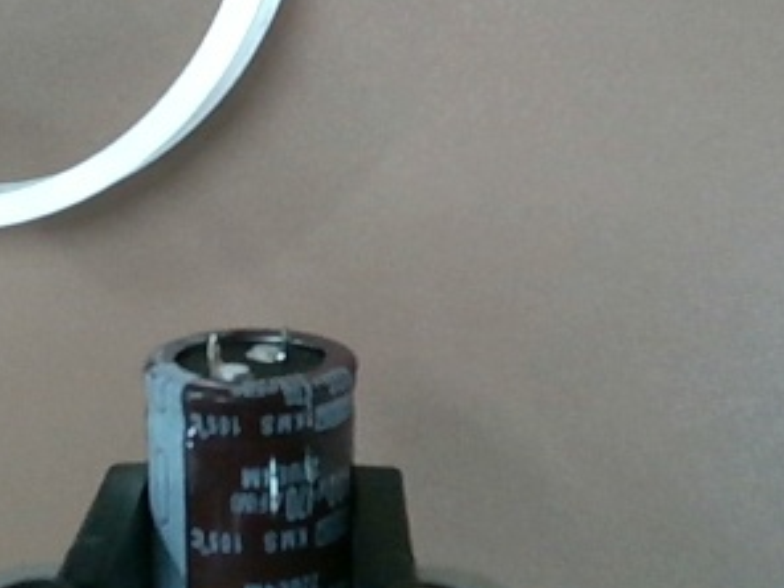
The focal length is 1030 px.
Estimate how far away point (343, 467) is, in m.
0.143
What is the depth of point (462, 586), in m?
0.121
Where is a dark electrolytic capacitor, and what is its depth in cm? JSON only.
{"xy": [250, 406], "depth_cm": 13.4}
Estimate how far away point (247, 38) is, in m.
0.220
